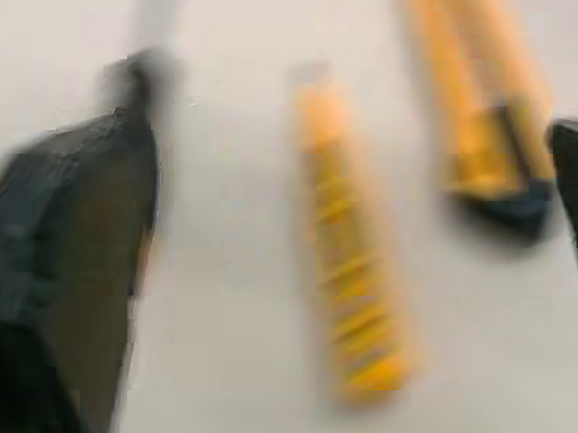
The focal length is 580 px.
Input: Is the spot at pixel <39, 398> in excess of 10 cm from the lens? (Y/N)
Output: N
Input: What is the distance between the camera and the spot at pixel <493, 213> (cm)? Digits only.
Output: 17.8
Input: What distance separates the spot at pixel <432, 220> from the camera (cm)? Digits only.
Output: 18.5
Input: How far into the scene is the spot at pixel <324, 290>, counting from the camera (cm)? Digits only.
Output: 17.5
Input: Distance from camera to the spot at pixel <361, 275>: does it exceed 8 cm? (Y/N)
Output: Y
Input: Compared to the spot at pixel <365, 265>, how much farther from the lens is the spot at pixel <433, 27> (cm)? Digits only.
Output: 5.0
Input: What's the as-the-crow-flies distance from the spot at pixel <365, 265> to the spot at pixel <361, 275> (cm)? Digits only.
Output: 0.4
